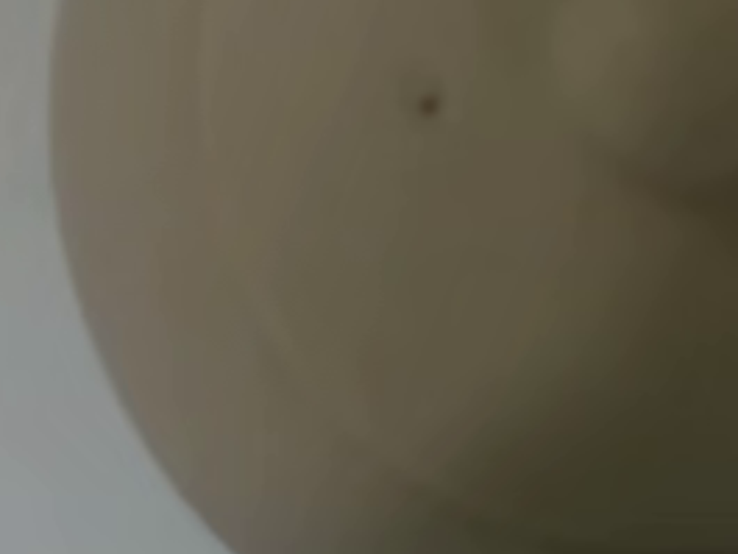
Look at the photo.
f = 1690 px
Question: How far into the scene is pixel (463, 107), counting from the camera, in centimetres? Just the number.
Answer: 10.9

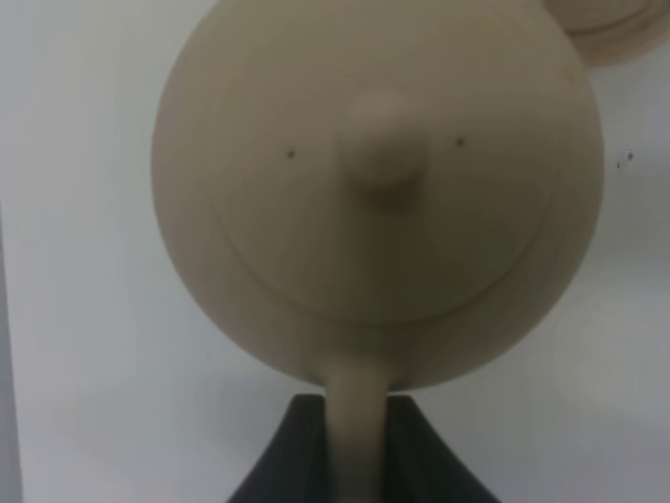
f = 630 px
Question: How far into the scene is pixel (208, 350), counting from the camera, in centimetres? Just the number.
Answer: 22.4

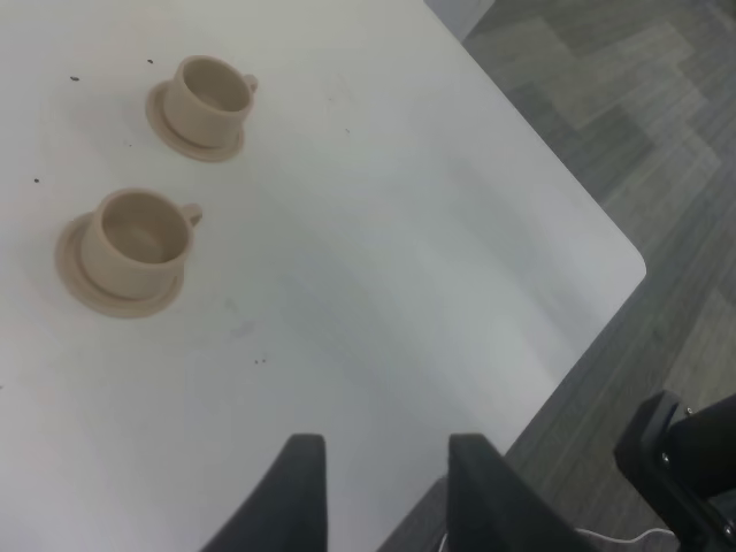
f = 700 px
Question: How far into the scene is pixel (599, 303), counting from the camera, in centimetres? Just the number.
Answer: 58.8

